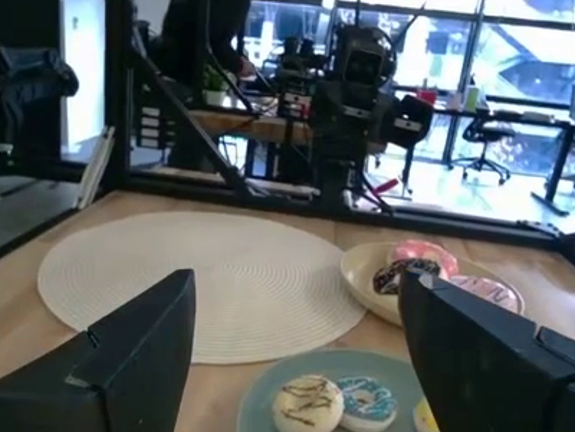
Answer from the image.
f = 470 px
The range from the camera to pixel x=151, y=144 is 192.7 cm.
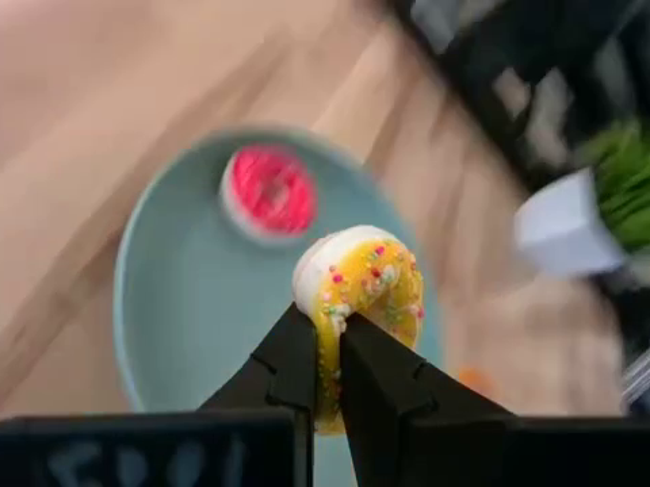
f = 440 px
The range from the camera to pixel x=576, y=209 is 39.6 cm.
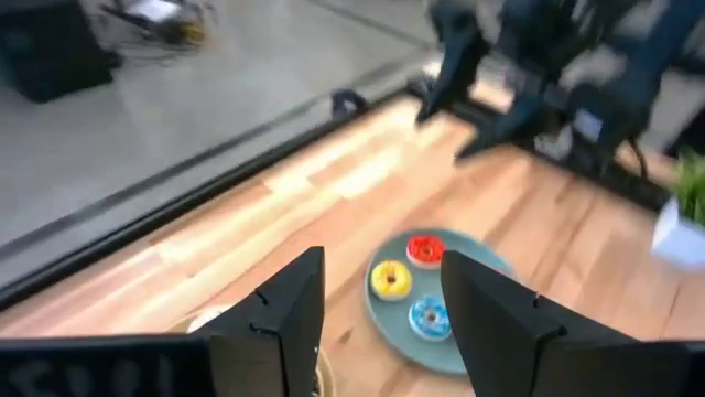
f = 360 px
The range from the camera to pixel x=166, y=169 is 183.1 cm.
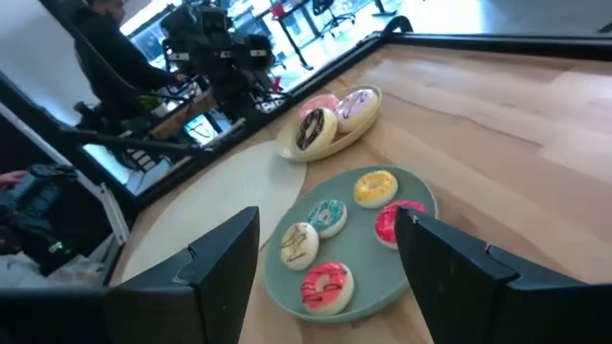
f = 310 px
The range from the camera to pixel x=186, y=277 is 6.0 cm.
